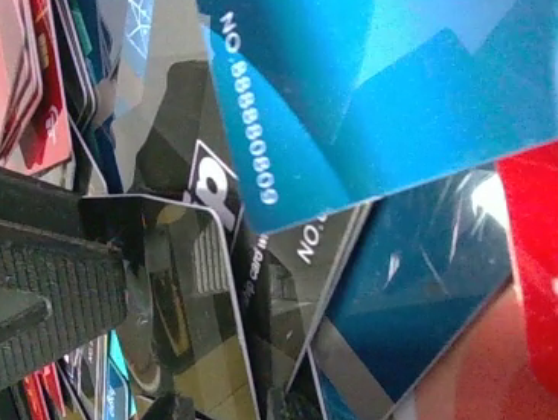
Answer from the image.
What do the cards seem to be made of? Glossy plastic
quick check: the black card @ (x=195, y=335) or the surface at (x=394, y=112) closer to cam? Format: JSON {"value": "surface at (x=394, y=112)"}
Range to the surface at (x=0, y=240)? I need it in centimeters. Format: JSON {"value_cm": 10.0}
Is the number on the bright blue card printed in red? No, the number on the bright blue card is in a pale, silvery white.
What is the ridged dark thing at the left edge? It looks like one of the gripper's fingers.
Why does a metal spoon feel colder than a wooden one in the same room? Metal conducts heat away from your hand faster than wood does.
